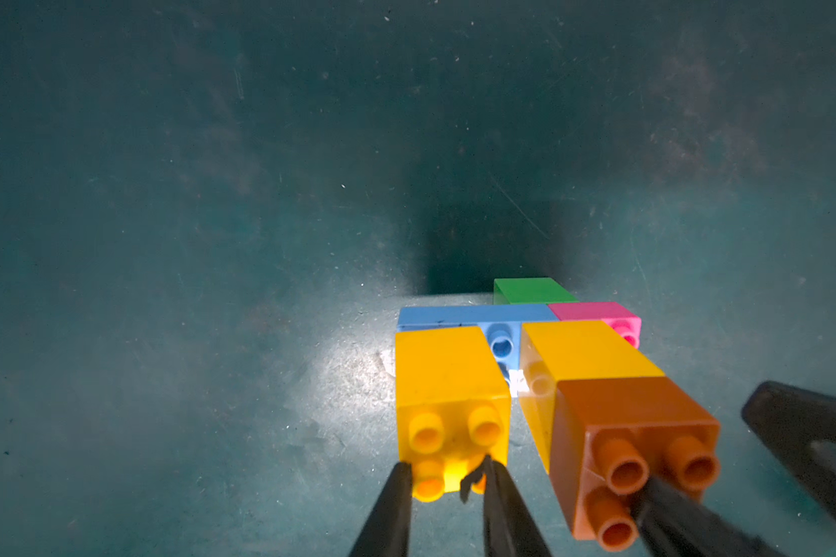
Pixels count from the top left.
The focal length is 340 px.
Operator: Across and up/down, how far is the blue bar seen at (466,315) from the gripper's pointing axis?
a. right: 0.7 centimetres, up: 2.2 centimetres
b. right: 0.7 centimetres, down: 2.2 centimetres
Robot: a. right: 0.7 centimetres, up: 2.2 centimetres
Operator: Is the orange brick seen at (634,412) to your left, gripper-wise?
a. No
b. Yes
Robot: a. No
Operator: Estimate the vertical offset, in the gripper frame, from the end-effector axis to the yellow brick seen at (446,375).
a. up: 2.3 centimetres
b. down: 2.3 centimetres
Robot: a. up: 2.3 centimetres
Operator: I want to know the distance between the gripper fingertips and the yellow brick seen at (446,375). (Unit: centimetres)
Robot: 2.9 centimetres.
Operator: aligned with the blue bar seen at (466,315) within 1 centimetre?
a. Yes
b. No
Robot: b. No
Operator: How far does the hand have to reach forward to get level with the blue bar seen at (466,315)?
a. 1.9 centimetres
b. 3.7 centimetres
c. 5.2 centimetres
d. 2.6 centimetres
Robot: c. 5.2 centimetres
